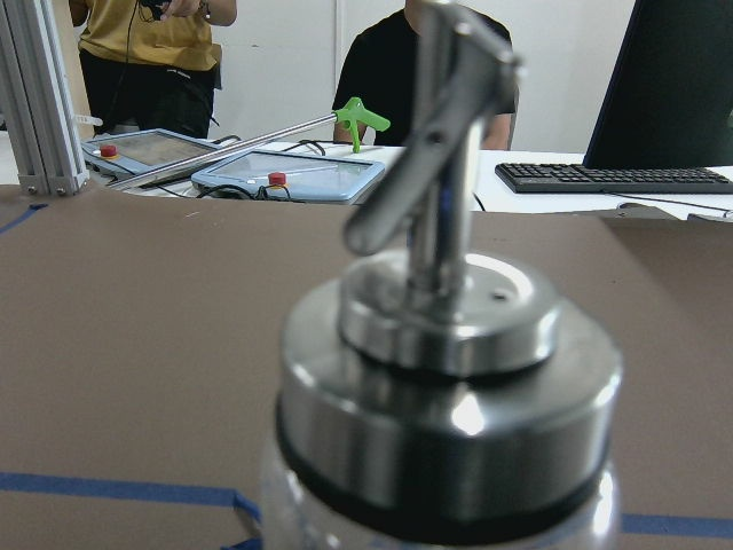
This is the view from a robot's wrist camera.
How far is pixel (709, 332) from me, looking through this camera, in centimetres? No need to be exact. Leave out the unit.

39

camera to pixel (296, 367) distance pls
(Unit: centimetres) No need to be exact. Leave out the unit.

19

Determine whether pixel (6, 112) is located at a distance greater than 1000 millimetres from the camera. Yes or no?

no

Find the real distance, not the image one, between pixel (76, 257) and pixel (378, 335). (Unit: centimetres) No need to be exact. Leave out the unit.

39

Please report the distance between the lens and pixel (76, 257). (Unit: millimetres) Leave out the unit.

468

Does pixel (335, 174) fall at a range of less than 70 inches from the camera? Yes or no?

yes

